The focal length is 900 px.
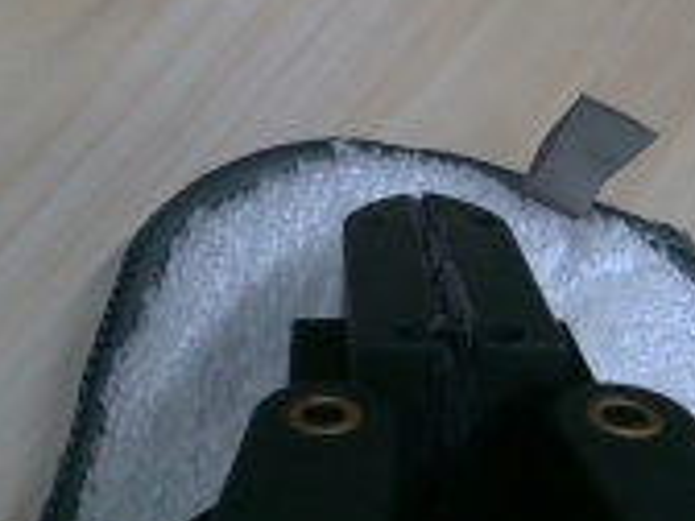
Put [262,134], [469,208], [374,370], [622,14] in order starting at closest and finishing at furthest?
[374,370], [469,208], [262,134], [622,14]

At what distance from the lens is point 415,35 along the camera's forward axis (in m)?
0.156

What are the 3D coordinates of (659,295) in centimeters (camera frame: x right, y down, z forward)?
(3.9, 0.4, 11.1)

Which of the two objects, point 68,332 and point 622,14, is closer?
point 68,332

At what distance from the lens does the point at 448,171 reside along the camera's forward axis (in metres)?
0.120

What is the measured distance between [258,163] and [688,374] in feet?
0.191

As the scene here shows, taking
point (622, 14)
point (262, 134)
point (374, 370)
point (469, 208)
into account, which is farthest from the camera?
point (622, 14)

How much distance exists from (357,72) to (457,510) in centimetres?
8.8

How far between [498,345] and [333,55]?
0.281 ft

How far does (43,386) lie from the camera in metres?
0.124

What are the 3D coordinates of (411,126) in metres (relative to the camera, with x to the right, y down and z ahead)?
(0.011, -0.022, 0.148)

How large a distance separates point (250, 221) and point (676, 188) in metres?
0.079

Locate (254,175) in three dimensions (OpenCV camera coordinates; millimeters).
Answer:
(-12, -11, 114)

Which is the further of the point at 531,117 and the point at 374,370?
the point at 531,117

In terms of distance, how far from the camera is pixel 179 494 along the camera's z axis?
0.310ft

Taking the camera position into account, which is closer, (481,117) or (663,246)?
(663,246)

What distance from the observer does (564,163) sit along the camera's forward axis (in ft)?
0.382

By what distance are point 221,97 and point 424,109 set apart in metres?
0.034

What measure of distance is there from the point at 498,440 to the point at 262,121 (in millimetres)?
79

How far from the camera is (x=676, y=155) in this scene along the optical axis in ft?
0.502

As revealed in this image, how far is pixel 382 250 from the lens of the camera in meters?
0.096

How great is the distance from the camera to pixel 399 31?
0.155m

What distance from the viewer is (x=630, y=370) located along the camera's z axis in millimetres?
106
